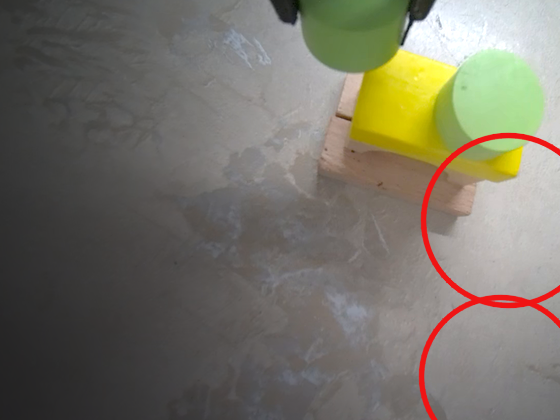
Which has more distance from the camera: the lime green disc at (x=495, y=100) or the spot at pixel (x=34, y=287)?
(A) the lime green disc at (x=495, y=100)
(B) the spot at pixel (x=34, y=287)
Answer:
B
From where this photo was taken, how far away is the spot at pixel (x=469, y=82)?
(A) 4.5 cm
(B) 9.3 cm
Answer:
B
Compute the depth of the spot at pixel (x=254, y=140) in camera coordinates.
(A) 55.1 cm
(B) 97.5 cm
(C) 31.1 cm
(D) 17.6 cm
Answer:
D
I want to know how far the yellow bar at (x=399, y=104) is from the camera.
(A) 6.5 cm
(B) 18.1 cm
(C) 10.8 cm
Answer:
C
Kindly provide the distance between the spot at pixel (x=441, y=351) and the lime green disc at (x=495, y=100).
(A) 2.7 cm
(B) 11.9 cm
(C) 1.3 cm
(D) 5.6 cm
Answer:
B
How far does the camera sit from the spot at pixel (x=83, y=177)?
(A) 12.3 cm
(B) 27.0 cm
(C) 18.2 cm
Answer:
C
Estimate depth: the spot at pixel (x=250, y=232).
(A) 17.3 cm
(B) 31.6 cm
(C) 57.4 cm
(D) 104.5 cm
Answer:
A
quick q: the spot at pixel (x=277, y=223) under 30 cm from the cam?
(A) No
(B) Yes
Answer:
B
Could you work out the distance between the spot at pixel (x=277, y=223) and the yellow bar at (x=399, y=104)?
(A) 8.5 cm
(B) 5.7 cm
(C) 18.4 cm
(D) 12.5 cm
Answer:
A
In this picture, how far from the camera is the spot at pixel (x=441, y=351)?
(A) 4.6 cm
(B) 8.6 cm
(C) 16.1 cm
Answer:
C
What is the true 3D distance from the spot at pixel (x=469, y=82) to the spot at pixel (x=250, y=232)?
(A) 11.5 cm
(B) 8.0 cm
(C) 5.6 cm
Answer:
A
